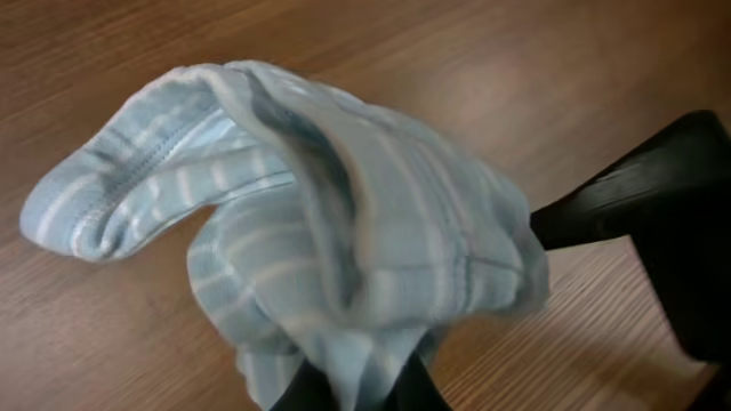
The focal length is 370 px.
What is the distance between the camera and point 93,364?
237mm

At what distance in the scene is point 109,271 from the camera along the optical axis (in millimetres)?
241

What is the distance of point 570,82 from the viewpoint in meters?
0.37

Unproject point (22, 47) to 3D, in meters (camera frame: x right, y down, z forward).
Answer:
(-0.215, -0.100, 0.230)

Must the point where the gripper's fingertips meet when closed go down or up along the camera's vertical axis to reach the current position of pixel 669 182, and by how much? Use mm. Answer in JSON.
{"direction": "up", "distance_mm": 41}

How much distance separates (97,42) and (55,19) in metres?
0.03

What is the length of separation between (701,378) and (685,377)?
0.03m

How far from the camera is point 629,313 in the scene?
1.268 ft

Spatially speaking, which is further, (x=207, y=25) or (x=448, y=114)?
(x=448, y=114)

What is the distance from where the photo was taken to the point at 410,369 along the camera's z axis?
0.218ft

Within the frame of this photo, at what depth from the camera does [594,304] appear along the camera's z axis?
371 mm

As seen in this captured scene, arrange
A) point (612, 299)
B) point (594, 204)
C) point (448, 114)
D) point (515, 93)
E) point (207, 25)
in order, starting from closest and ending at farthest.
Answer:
point (594, 204) < point (207, 25) < point (448, 114) < point (515, 93) < point (612, 299)

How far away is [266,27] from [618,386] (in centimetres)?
47.5

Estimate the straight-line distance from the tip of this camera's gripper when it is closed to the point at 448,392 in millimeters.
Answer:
266

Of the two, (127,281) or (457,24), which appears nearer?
(127,281)

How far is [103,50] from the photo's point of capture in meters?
0.24

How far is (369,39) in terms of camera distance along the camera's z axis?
0.990 ft

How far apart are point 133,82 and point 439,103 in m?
0.23

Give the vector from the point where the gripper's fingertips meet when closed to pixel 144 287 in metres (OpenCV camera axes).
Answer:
(-0.148, 0.021, 0.152)

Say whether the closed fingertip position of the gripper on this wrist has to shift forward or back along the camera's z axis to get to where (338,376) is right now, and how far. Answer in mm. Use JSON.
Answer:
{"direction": "back", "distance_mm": 29}

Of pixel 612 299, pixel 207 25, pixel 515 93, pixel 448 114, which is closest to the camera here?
pixel 207 25

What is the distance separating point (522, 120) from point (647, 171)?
253mm

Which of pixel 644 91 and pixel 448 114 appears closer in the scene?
pixel 448 114

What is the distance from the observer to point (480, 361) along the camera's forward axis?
328mm

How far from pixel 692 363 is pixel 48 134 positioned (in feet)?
2.10

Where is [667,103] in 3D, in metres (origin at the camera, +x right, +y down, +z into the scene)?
(0.337, -0.115, 0.410)

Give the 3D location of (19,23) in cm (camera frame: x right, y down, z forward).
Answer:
(-21.7, -11.5, 23.0)
